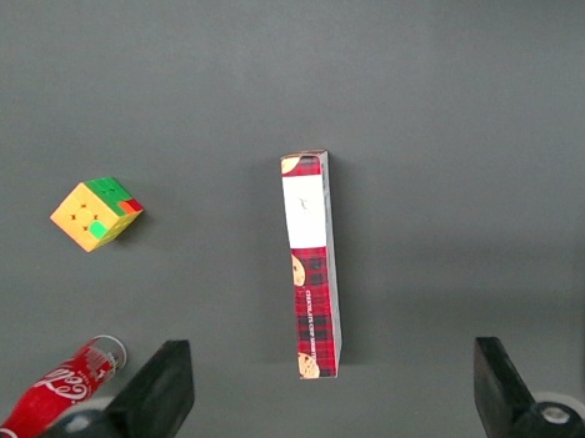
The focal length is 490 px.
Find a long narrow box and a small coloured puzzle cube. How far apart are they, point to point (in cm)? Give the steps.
Long narrow box: pixel (310, 263), depth ≈ 49.2 cm
Small coloured puzzle cube: pixel (96, 212), depth ≈ 53.0 cm
Offset in the image plane ≈ 24.5 cm
Depth offset = 53.0 - 49.2 = 3.8 cm
Straight-line distance = √(offset in the image plane² + depth offset²) = √(24.5² + 3.8²) = 24.8 cm
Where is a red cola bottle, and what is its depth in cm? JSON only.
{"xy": [55, 393], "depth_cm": 49.9}
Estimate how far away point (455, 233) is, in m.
0.570
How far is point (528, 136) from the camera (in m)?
0.551
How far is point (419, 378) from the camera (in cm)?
59.8
